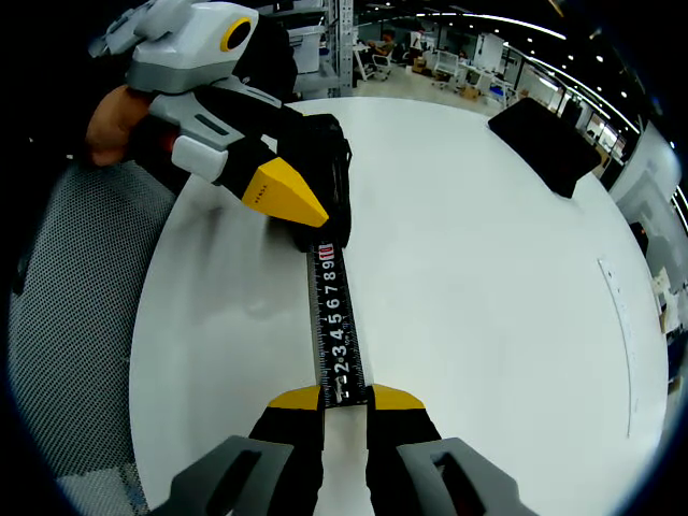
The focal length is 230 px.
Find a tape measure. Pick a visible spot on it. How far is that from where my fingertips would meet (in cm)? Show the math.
Where the fingertips would meet: at (354, 376), depth ≈ 12.5 cm
Tape measure: at (338, 354), depth ≈ 11.1 cm
Forward = object depth − fingertip depth = 11.1 − 12.5 = -1.4 cm
Right of the fingertips ≈ -0.9 cm
Down from the fingertips ≈ -2.0 cm
Straight-line distance = √(forward² + right² + down²) = √((-1.4)² + (-0.9)² + (-2.0)²) = 2.6 cm
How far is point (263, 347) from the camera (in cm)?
14.1
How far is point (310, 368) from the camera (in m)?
0.134
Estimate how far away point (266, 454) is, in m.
0.047
